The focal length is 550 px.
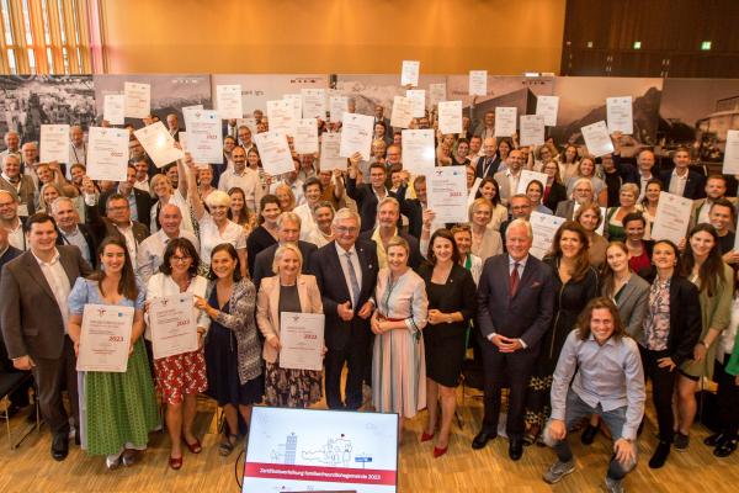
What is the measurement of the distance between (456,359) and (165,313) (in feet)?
6.27

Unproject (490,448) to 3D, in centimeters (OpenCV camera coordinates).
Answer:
(89, 148, 405)

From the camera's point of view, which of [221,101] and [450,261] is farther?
[221,101]

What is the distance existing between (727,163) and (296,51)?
28.7 ft

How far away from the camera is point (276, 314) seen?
3584 millimetres

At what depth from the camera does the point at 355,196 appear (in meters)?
5.72

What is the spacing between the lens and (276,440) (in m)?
2.43

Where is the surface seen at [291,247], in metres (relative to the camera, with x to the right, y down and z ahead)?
(-0.50, 0.00, 3.50)

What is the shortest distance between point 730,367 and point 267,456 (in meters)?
3.27

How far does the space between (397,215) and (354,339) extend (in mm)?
972

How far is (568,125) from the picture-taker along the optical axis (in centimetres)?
970

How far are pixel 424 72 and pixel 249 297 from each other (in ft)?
31.6

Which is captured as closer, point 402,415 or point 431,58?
point 402,415

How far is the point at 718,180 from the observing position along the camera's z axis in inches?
198

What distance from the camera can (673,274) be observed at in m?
3.68

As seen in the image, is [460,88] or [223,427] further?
[460,88]

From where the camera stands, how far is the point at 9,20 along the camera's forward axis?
32.1 ft

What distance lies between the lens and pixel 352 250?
378cm

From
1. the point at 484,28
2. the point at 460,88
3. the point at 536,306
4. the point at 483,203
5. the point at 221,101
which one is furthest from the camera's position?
the point at 484,28

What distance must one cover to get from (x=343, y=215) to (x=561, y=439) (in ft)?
6.65

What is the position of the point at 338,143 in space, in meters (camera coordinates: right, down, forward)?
(-0.34, -1.12, 5.98)

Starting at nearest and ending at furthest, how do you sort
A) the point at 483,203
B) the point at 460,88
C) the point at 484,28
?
1. the point at 483,203
2. the point at 460,88
3. the point at 484,28

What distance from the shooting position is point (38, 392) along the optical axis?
12.5 feet
